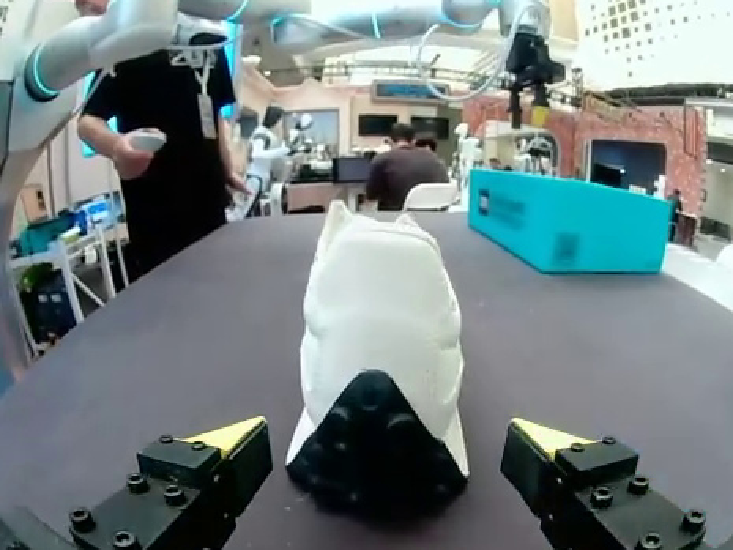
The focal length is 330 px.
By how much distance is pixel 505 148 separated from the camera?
5274 millimetres

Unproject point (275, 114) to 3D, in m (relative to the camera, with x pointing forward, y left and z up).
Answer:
(3.004, 0.938, 1.636)

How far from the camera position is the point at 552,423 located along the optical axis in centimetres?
16.9

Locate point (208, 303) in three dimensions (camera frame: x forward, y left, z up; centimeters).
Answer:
(36.3, 18.8, -3.0)

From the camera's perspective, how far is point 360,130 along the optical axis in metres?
6.490

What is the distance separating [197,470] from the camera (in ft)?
0.205

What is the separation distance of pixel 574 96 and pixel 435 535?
7.407m

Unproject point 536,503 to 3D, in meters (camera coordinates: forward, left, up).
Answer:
(0.063, -0.044, -0.059)

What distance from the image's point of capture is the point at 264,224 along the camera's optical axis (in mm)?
858

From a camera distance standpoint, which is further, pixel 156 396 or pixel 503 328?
pixel 503 328

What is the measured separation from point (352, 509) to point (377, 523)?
0.56 inches

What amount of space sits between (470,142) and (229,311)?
5.256 meters

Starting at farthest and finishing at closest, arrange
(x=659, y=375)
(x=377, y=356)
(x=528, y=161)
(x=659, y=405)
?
(x=528, y=161), (x=659, y=375), (x=659, y=405), (x=377, y=356)

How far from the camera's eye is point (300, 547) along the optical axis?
0.346 feet

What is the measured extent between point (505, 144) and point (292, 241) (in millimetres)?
5800

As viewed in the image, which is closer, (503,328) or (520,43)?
(503,328)

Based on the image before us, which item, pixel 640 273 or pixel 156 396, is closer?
pixel 156 396

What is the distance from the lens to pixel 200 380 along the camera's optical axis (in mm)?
222

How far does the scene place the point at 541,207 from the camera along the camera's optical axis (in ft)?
1.427

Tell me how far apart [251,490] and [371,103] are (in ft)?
24.128

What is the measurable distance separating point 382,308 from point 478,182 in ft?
2.164

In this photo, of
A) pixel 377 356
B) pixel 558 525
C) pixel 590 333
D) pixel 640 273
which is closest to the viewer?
pixel 558 525

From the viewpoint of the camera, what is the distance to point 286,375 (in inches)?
9.10
